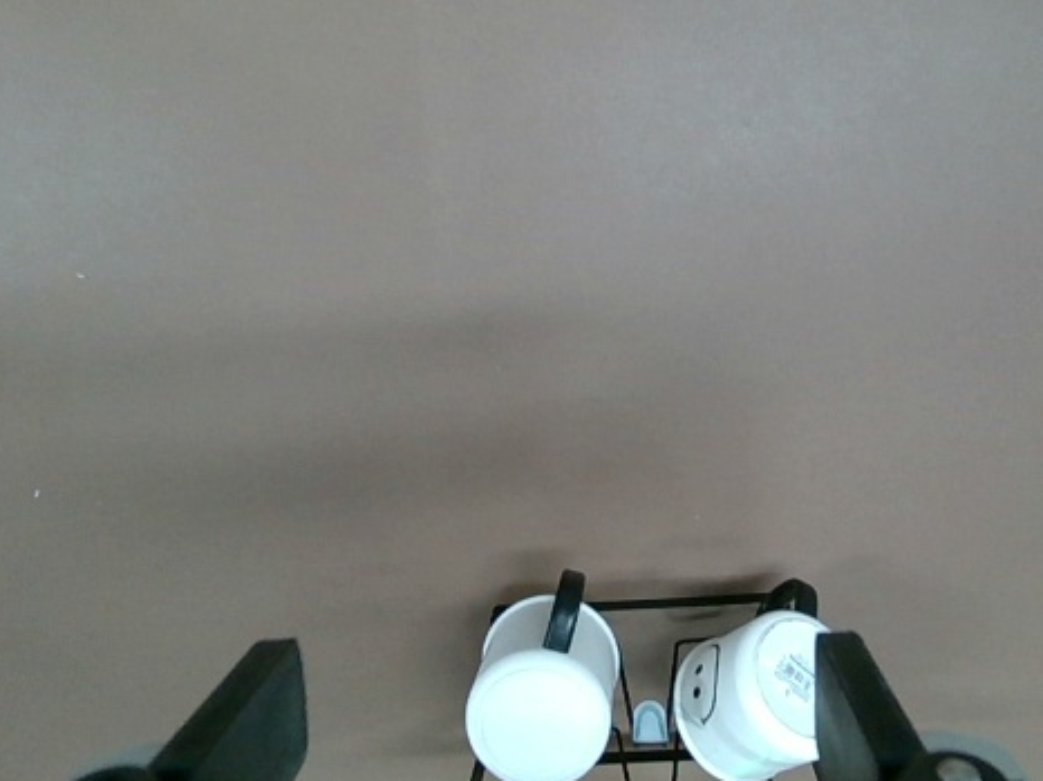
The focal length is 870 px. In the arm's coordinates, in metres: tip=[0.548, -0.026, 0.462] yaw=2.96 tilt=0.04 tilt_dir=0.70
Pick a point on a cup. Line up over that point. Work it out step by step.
Cup: pixel (540, 699)
Where the gripper would land: (611, 326)
Error right in the image ~ -0.041 m
Error up in the image ~ -0.201 m
Image right, in the arm's axes = (cos(yaw), sin(yaw)) = (cos(2.96), sin(2.96)) = (-0.984, 0.181)
Image up, in the arm's axes = (-sin(yaw), cos(yaw)) = (-0.181, -0.984)
Move = error right * image right + error up * image up = -0.041 * (-0.984, 0.181) + (-0.201) * (-0.181, -0.984) = (0.077, 0.190) m
Goal = tip + move = (0.548, -0.026) + (0.077, 0.190) = (0.625, 0.164) m
Length of the move = sqrt(0.077**2 + 0.190**2) = 0.205 m
Lined up already (within 0.02 m)? 0.205 >= 0.02, so no
